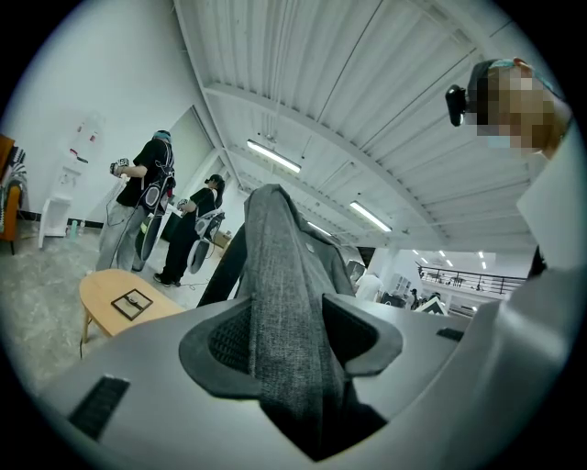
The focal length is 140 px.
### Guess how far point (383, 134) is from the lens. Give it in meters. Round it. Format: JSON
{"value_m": 1.18}

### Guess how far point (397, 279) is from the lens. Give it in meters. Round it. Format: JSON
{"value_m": 3.93}

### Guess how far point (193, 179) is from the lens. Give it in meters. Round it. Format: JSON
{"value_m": 2.69}

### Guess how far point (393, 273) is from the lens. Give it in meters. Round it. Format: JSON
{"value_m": 3.17}

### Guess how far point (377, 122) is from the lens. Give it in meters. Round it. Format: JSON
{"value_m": 1.09}

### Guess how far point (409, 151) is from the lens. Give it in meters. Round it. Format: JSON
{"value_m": 1.16}

